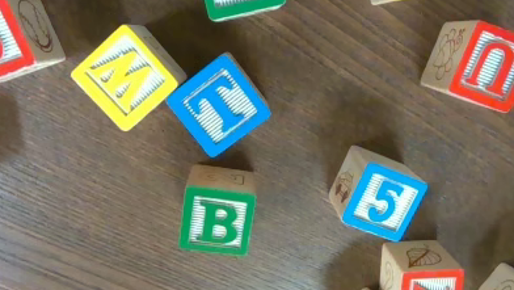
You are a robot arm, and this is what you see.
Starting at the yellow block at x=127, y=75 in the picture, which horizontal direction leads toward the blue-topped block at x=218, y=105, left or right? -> right
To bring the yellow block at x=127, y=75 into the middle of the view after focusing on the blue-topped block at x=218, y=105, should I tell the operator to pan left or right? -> left
